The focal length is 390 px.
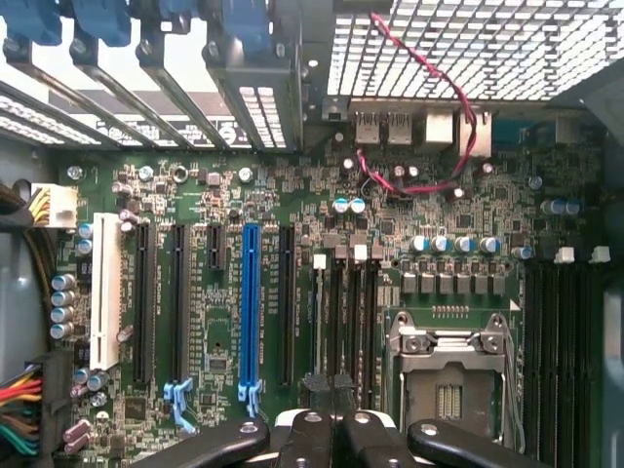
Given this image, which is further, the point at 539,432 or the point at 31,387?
the point at 539,432

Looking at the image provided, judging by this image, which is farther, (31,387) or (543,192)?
(543,192)

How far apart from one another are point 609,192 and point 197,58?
0.231 metres

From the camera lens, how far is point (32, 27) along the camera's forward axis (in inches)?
4.30

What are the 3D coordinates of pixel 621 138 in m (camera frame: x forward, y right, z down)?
(0.179, 0.147, -0.047)

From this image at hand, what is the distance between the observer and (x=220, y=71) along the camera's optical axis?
120mm

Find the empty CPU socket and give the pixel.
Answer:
(448, 381)

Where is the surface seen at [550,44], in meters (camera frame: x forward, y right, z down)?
(0.137, 0.087, -0.070)

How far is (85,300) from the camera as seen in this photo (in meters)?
0.225

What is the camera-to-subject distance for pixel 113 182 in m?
0.226

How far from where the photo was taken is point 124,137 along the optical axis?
209 millimetres

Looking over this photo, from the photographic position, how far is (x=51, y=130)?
0.189 m

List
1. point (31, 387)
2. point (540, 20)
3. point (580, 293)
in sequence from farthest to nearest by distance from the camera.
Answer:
1. point (580, 293)
2. point (31, 387)
3. point (540, 20)

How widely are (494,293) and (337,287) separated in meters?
0.091

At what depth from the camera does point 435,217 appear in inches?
8.97

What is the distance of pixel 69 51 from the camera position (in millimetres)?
117

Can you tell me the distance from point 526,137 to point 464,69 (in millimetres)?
92

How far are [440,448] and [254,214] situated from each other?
169 mm
